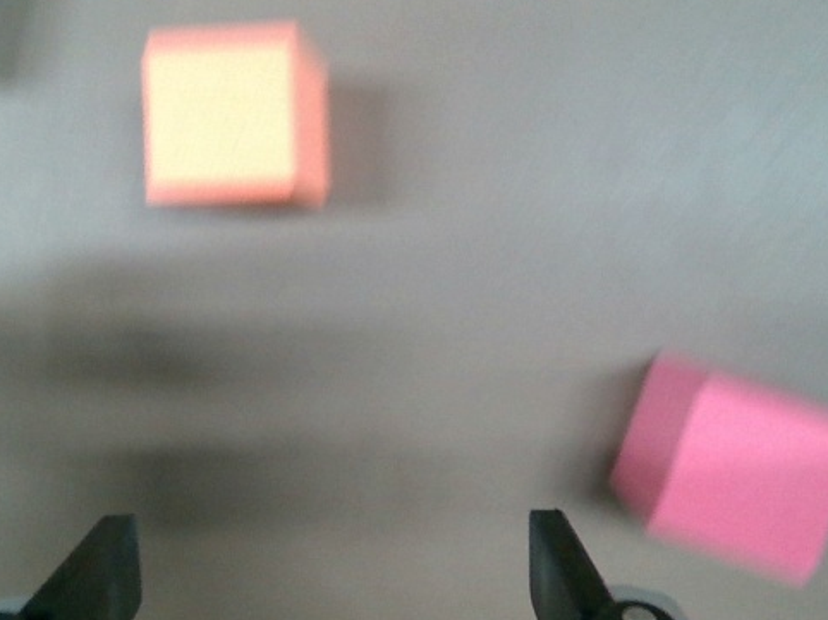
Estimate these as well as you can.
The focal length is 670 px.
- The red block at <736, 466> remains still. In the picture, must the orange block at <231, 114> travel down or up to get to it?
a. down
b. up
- a
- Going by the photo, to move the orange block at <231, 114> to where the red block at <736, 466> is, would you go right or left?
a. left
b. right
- b
